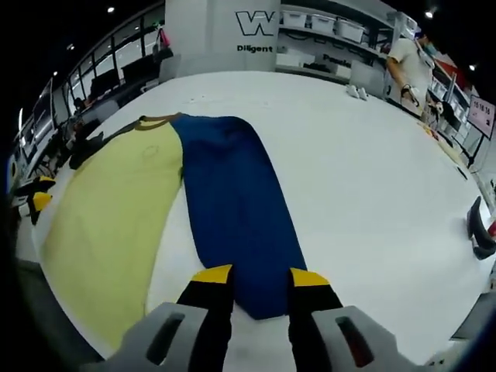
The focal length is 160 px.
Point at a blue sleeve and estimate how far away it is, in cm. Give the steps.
Position in the image: (232, 201)
Endpoints: (191, 228), (284, 199)
Span in the image = √((284 − 191)² + (228 − 199)²) = 97 px
Actual span ≈ 10.2 cm
Distance from the camera = focal length × actual span / span in the image = 160 × 10.2 / 97 = 16.8 cm
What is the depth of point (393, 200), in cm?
18.2
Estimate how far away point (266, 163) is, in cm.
20.6
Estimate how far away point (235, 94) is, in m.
0.422
